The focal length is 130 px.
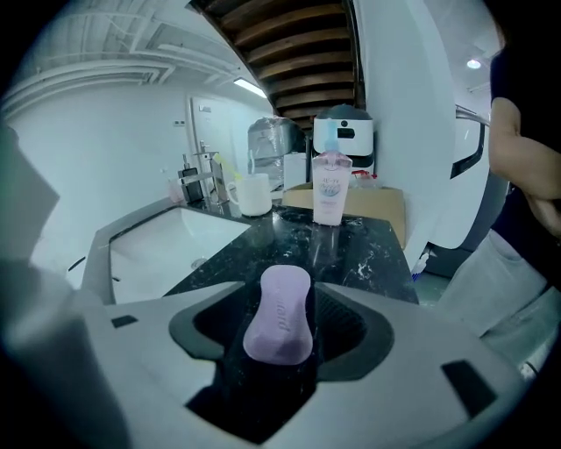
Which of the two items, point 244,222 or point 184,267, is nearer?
point 244,222

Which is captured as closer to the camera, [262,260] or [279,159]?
[262,260]

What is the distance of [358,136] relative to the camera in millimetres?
847

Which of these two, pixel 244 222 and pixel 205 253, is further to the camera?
pixel 205 253

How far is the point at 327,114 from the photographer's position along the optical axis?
89.6cm

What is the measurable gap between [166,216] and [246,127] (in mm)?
3593

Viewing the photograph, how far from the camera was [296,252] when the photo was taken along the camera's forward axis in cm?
20.0

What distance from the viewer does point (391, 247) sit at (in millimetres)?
183

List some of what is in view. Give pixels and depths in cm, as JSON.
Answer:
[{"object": "pink bottle", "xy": [330, 197], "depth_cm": 23.2}, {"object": "black counter", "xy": [369, 255], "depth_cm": 17.6}]

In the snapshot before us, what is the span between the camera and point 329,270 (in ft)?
0.532

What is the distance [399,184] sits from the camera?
1.834ft

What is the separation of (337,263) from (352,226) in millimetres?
116

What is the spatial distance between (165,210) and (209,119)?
271.1 centimetres

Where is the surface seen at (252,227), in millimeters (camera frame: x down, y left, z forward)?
(15, 58, 277)

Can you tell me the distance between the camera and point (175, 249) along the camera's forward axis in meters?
0.401

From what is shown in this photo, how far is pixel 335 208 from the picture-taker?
238 mm

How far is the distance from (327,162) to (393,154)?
849mm

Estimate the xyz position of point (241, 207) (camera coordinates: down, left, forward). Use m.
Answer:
(-0.033, 0.095, 0.323)
